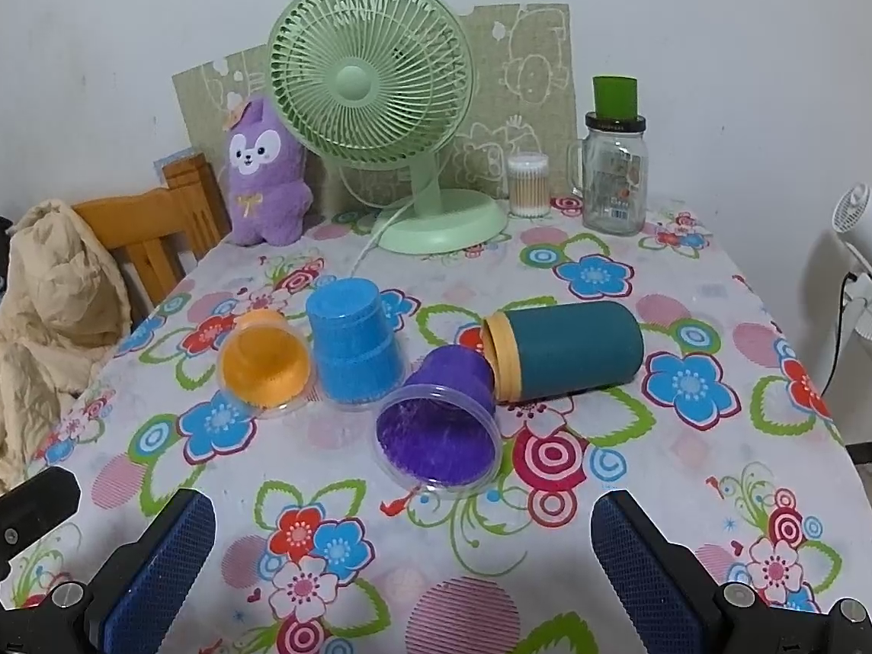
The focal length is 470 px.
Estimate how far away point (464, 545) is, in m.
0.25
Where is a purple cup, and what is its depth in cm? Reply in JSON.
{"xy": [440, 424], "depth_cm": 30.0}
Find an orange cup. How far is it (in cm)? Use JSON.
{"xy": [263, 359], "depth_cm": 38.0}
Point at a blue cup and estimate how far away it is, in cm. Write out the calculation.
Position in the image: (353, 344)
Edge pixels: (341, 279), (367, 402)
Size in pixels = √((367 − 341)² + (402 − 279)²) = 126 px
Real size ≈ 9.2 cm
Distance = focal length × real size / size in pixels = 470 × 9.2 / 126 = 34.3 cm
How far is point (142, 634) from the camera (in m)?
0.07
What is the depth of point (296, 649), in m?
0.21
